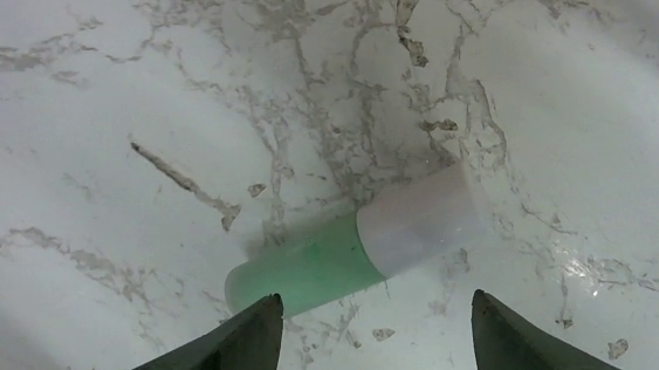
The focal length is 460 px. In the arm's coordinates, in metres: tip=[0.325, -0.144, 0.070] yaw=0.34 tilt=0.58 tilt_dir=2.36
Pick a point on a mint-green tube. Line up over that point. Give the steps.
Mint-green tube: at (316, 269)
Where the gripper would land: (396, 269)
Error right in the picture ~ -0.032 m
Error up in the picture ~ -0.004 m
Picture right, in the arm's axes = (cos(yaw), sin(yaw)) = (cos(0.34), sin(0.34)) = (0.943, 0.333)
Picture up, in the arm's axes = (-sin(yaw), cos(yaw)) = (-0.333, 0.943)
Move = error right * picture right + error up * picture up = -0.032 * (0.943, 0.333) + (-0.004) * (-0.333, 0.943) = (-0.029, -0.014) m
New position = tip + move = (0.325, -0.144) + (-0.029, -0.014) = (0.296, -0.158) m
Length of the move = sqrt((-0.029)**2 + (-0.014)**2) = 0.032 m
Already lined up (within 0.02 m)? 0.032 >= 0.02, so no
